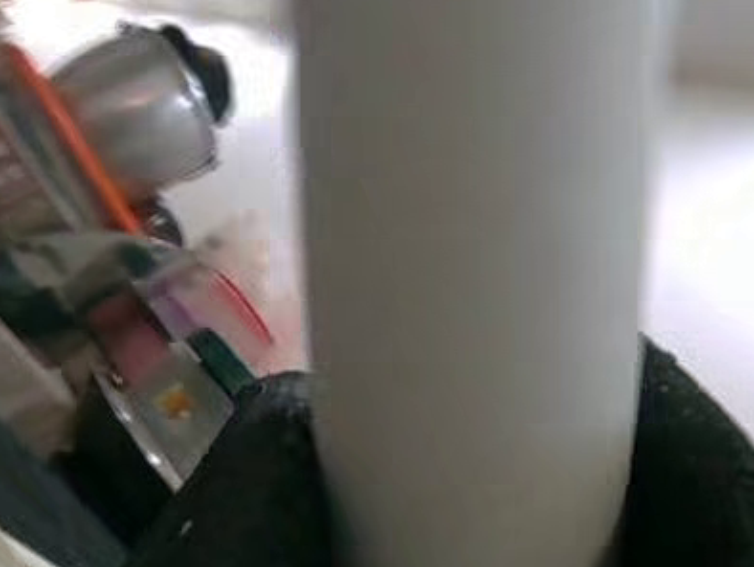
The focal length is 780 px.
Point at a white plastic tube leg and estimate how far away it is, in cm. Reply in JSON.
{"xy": [475, 39], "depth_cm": 5.8}
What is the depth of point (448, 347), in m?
0.063
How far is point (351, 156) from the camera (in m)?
0.062
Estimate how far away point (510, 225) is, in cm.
6.0
